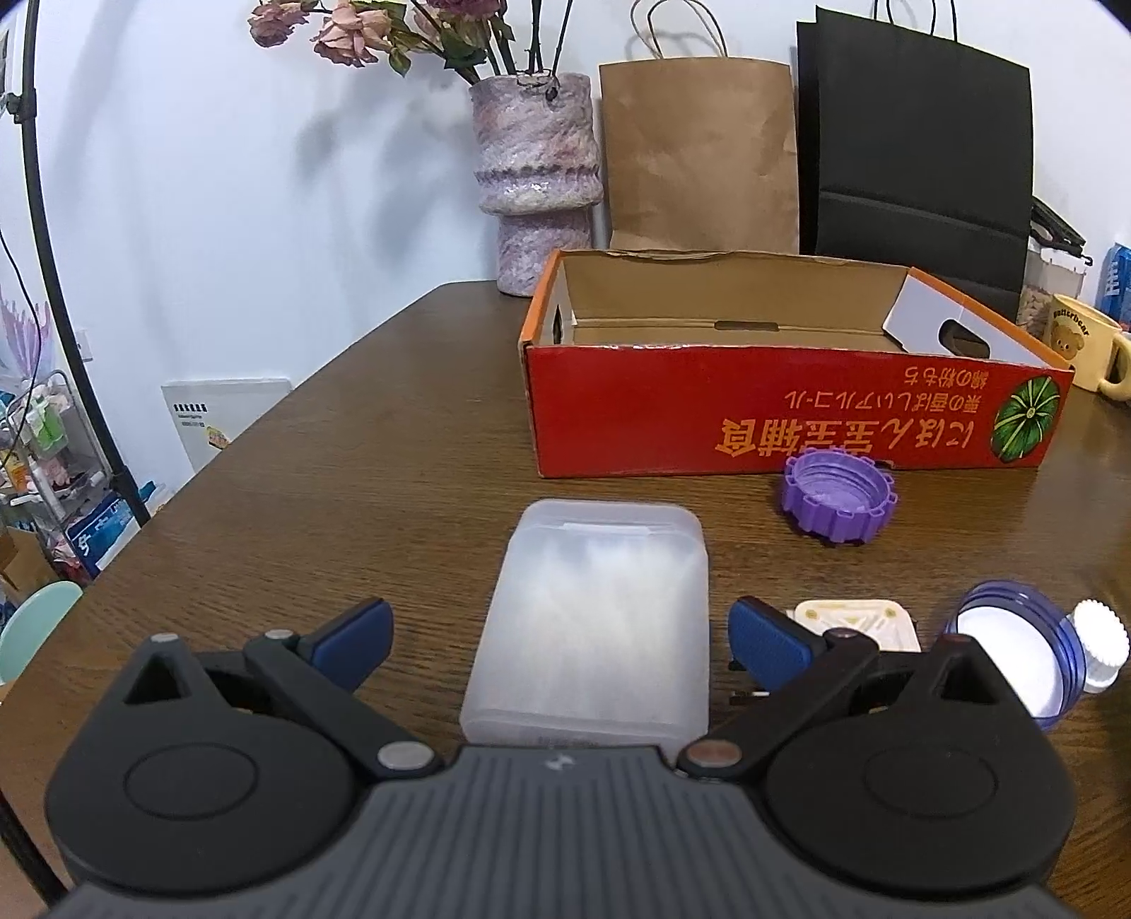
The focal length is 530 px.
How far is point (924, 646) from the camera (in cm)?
15.7
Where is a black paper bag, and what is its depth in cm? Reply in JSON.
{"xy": [912, 126], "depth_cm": 34.0}
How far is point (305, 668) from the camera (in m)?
0.079
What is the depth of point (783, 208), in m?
0.458
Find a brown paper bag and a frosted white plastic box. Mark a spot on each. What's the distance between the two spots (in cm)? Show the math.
Brown paper bag: at (700, 135), depth ≈ 44.6 cm
Frosted white plastic box: at (594, 646), depth ≈ 13.5 cm
Difference across the image ≈ 41.2 cm
Depth difference = 44.6 - 13.5 = 31.1 cm
Distance = √(difference across the image² + depth difference²) = √(41.2² + 31.1²) = 51.6 cm
